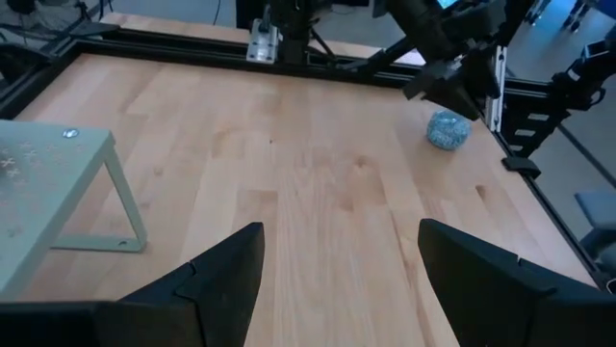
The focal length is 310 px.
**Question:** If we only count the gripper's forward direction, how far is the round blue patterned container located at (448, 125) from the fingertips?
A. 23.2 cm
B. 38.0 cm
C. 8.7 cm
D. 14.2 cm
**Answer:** B

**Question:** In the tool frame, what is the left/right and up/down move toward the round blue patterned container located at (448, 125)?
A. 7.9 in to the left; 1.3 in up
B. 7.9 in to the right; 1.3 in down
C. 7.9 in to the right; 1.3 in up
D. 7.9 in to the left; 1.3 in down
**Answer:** B

